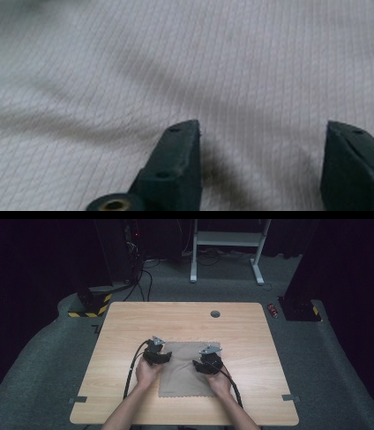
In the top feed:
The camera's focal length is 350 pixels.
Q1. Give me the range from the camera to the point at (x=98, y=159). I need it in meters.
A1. ~0.119 meters

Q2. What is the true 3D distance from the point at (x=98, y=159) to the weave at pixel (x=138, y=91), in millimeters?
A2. ~29 millimeters

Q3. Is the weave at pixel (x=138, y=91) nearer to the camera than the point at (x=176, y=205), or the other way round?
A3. The point at (x=176, y=205)

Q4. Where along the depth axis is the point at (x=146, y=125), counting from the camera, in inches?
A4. ~4.9 inches

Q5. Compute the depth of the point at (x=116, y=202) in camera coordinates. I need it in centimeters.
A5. ~6.9 centimeters

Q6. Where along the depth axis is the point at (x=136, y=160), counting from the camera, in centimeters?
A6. ~11.6 centimeters

